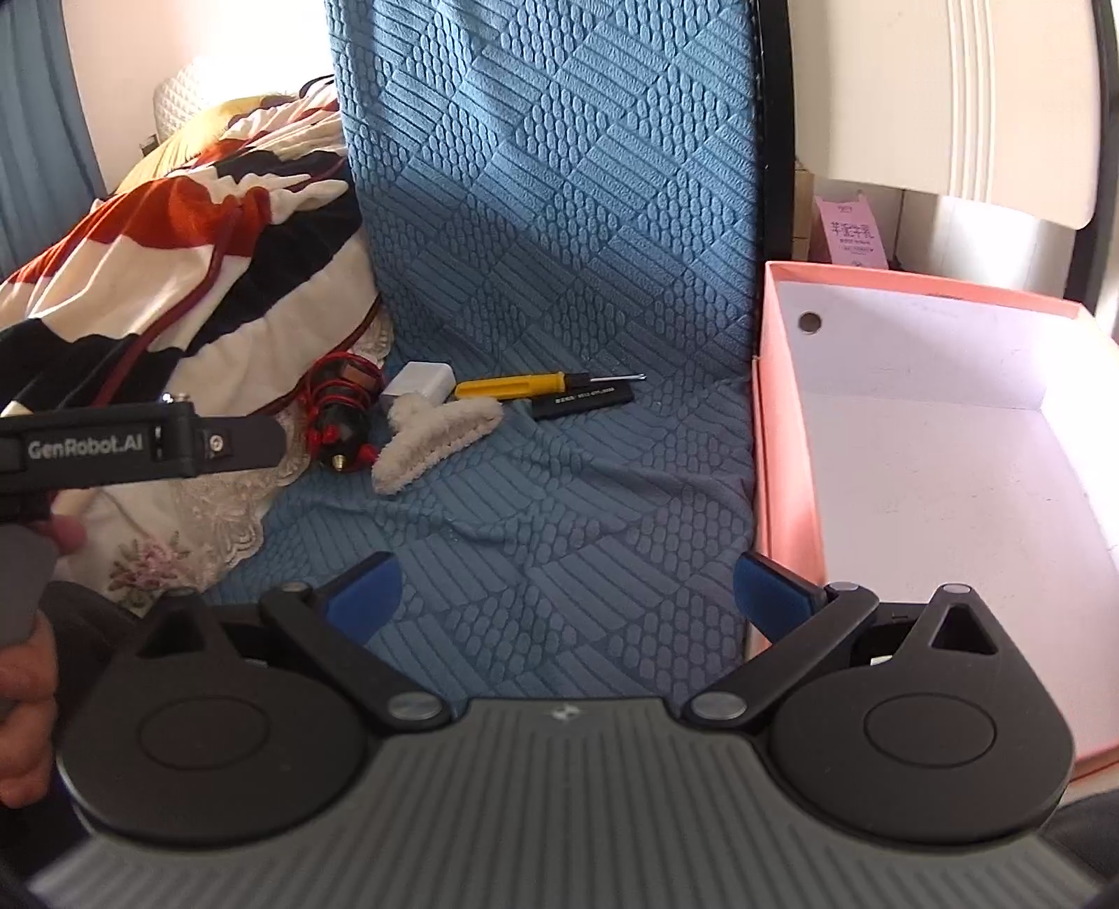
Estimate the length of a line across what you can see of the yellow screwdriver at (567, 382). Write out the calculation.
True span ~ 16.4 cm
Endpoints: (455, 393), (644, 375)
Span in pixels = sqrt((644 - 455)**2 + (393 - 375)**2) = 190 px
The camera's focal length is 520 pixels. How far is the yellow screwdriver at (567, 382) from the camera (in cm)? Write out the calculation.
Distance = focal length * true span / span in pixels = 520 * 16.4 / 190 = 44.9 cm
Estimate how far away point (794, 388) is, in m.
0.235
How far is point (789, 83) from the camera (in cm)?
27.4
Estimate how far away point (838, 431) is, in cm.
36.7
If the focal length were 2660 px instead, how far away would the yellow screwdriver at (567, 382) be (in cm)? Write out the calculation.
Distance = focal length * true span / span in pixels = 2660 * 16.4 / 190 = 229.6 cm
